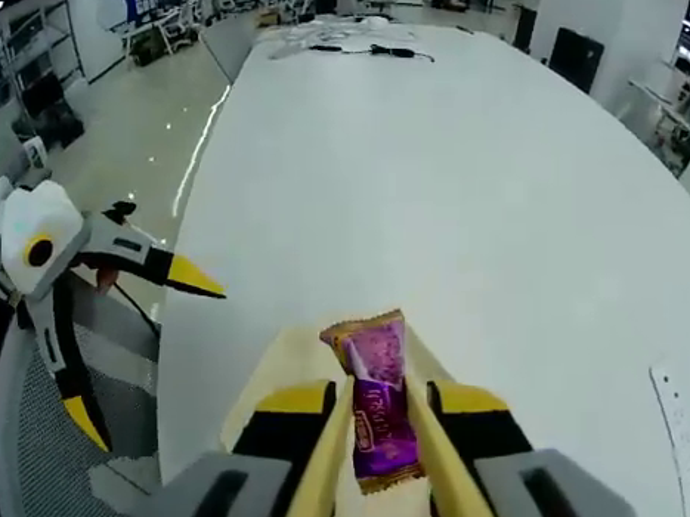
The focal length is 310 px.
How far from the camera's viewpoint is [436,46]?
0.91 m

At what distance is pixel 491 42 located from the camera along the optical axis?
105.4 cm

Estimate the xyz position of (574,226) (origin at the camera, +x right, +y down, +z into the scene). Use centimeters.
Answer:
(34.0, -4.6, 37.2)

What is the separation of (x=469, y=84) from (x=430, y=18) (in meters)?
4.54

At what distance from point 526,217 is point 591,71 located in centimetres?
245.7

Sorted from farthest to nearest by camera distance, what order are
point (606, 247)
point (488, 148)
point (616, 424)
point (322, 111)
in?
point (322, 111) → point (488, 148) → point (606, 247) → point (616, 424)

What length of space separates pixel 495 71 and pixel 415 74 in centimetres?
30.9

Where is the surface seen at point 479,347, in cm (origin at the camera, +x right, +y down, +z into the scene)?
(13.2, 9.1, 28.2)

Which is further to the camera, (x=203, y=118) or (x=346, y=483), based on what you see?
(x=203, y=118)

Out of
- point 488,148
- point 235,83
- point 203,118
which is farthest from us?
point 203,118

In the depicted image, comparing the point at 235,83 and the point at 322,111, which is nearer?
the point at 322,111

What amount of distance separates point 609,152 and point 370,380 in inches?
30.89

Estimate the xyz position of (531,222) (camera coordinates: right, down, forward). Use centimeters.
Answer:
(26.0, -5.0, 38.0)

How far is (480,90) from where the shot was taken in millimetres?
652

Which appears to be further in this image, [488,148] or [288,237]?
[488,148]

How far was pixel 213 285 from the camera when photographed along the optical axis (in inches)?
9.03

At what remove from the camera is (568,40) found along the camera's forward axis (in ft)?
4.92

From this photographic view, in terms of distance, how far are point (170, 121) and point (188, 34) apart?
3.28 meters

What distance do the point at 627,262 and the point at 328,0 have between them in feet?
18.16

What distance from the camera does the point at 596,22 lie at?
4.283 ft

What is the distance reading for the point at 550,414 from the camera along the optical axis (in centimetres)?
23.0

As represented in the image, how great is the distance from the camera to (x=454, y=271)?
1.112 ft

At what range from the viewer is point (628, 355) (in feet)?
0.81
